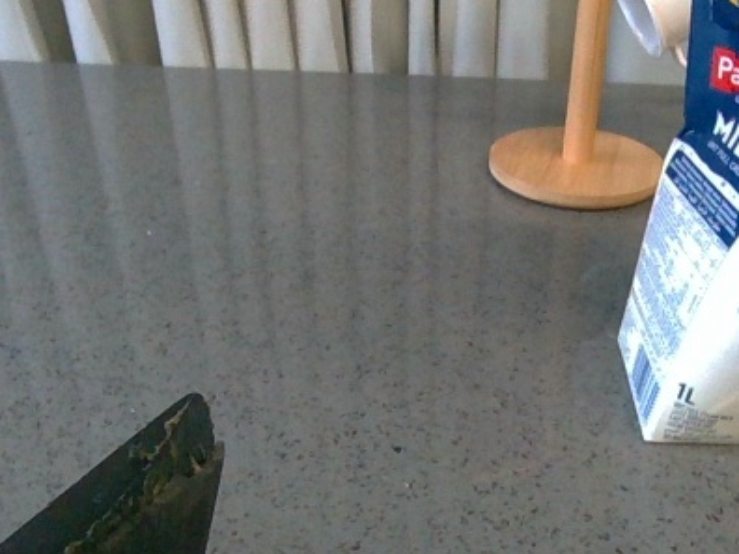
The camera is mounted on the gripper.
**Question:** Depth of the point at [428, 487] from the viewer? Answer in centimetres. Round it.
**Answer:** 28

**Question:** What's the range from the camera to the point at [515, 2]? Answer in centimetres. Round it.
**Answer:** 68

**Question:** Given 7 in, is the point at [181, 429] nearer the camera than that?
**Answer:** Yes

